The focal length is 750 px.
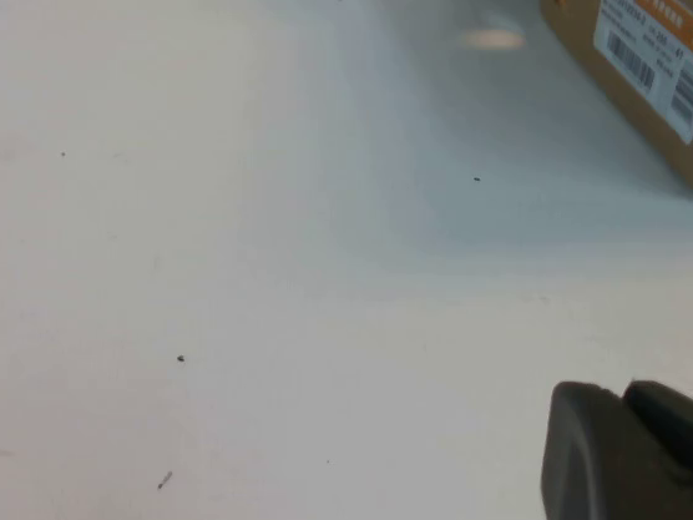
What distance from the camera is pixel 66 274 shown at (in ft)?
1.02

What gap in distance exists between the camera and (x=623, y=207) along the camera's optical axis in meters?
0.35

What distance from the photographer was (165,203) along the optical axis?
0.35 metres

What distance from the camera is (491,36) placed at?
1.598ft

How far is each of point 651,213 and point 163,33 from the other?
31.5 centimetres

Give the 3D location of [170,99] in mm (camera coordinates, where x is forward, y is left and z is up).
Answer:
(423, 98, 90)

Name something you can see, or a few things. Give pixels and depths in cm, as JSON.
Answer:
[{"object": "white barcode label", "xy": [663, 45], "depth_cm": 36.8}, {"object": "box", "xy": [638, 82], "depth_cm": 39.1}]

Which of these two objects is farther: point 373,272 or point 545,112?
point 545,112

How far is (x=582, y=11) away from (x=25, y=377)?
1.161 ft

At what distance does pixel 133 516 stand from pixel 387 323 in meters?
0.12

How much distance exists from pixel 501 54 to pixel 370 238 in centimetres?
19.7

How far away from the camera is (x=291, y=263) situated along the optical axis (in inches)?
12.55

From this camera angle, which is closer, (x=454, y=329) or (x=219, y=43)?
(x=454, y=329)

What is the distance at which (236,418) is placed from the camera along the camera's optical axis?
0.26 m

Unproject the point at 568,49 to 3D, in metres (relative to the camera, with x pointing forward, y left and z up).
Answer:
(0.464, -0.132, 0.125)

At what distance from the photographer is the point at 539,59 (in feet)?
1.52

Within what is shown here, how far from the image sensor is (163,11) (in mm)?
511

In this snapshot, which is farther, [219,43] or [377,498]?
[219,43]
